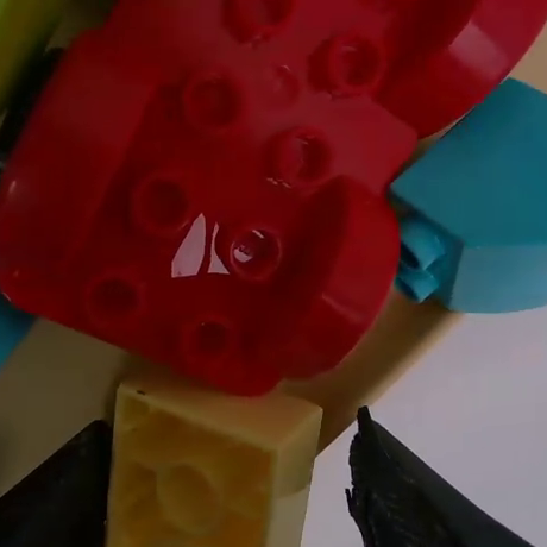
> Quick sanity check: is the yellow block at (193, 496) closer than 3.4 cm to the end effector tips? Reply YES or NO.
YES
